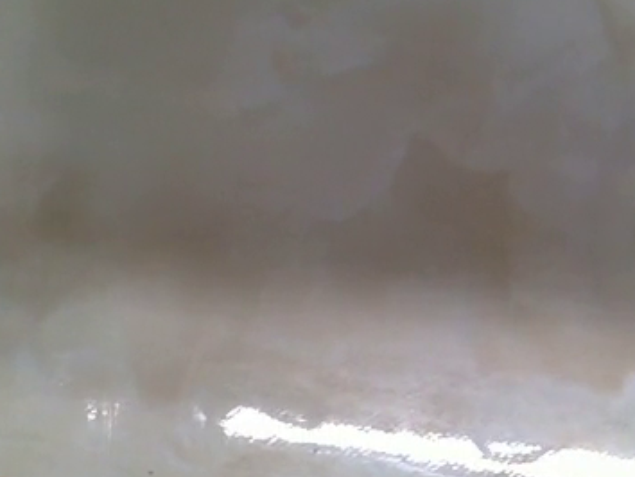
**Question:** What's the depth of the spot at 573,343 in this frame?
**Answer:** 137 mm.

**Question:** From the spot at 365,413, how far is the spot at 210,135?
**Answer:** 61 mm.

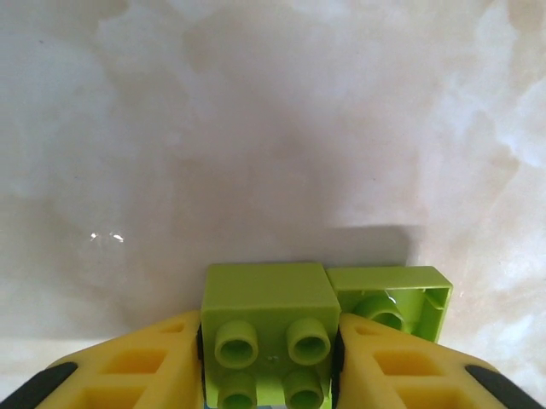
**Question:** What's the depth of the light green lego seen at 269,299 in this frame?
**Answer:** 77 mm.

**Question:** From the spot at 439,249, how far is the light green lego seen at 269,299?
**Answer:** 57 mm.

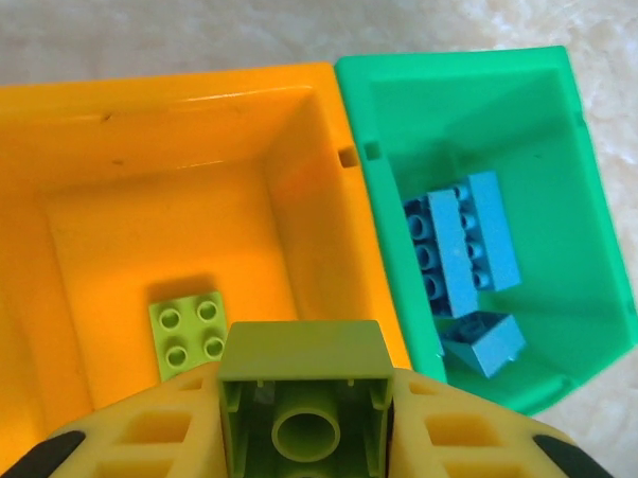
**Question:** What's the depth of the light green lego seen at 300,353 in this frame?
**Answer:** 79 mm.

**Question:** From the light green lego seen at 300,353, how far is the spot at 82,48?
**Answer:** 185 mm.

